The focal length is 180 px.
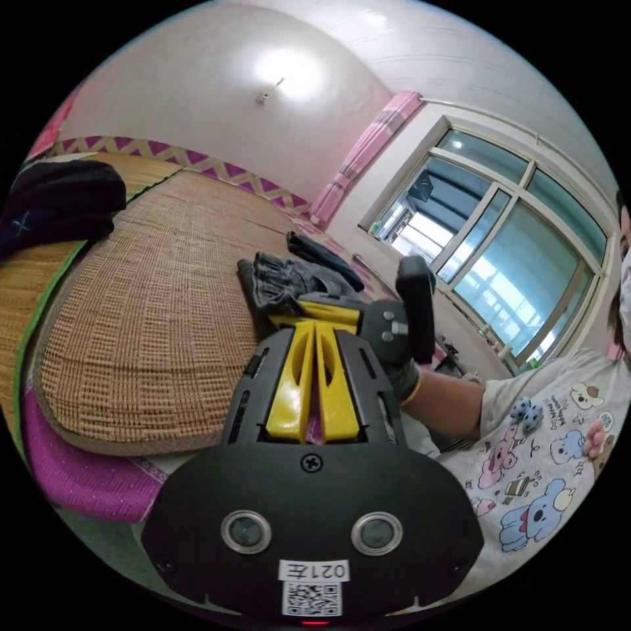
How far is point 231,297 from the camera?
385 millimetres

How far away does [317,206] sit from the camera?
2.145 metres

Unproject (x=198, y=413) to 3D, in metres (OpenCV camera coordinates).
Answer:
(-0.157, 0.120, 0.187)

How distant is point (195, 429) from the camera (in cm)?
17.1

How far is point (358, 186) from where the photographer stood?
1.959 m

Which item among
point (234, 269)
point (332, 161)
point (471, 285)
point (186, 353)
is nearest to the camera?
point (186, 353)

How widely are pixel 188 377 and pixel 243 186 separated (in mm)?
2365

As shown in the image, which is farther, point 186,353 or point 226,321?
point 226,321

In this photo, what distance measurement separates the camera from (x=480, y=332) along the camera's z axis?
45.46 inches

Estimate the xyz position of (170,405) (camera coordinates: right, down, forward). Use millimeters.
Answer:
(-188, 107, 170)

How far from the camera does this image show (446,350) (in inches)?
45.78

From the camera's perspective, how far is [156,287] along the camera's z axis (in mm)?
269

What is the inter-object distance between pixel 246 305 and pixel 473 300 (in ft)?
6.164

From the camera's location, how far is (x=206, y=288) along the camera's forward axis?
35.6cm

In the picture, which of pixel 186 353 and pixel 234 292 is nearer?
pixel 186 353

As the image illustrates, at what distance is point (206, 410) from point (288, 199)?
2.624 metres

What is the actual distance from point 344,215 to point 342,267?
166.5 cm

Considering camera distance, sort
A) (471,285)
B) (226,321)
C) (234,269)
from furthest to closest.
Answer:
(471,285) → (234,269) → (226,321)

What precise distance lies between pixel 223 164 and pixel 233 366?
2284mm

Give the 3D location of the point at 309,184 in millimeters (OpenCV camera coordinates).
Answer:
(-143, -1805, 2083)

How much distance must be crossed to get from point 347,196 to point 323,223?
0.485 metres

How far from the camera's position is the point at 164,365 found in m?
0.198

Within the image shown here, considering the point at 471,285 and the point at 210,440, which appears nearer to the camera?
the point at 210,440
